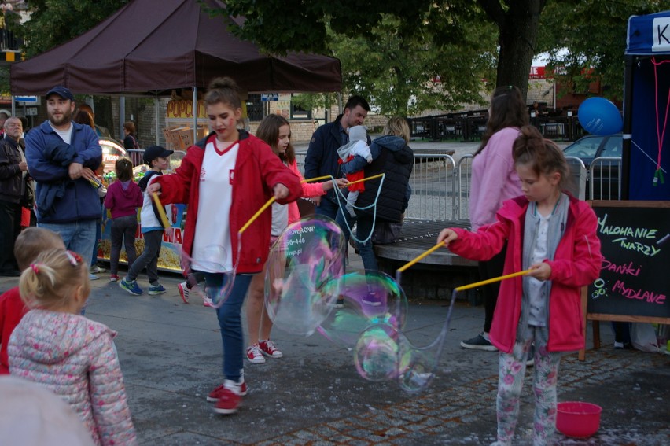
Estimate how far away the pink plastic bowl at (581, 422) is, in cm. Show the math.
Opposite edges: (556, 419), (600, 419)
True span: about 24.0 cm
Span in the image = 600 - 556 = 44 px
Focal length: about 880 px
Depth = focal length * true span / span in the image = 880 * 24.0 / 44 = 480.0 cm
